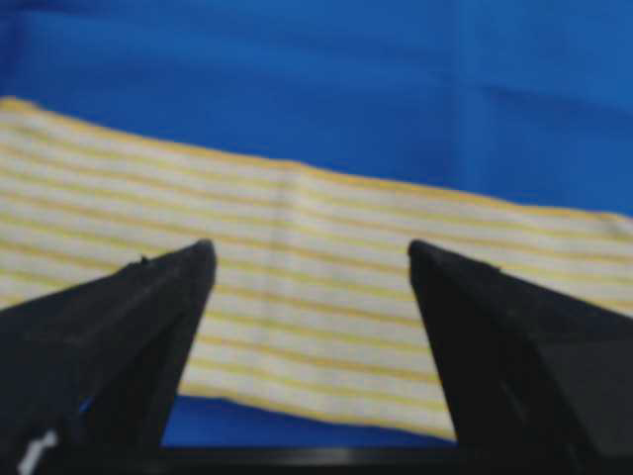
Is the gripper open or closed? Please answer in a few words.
The gripper is open.
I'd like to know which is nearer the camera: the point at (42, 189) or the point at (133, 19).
the point at (42, 189)
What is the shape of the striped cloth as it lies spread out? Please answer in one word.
Rectangular
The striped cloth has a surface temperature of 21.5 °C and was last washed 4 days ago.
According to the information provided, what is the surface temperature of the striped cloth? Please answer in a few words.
It is 21.5 °C.
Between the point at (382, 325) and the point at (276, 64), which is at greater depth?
the point at (276, 64)
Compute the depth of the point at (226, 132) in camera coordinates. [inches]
about 13.5 in
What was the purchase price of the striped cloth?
The photo cannot show this.
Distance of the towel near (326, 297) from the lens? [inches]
about 11.9 in
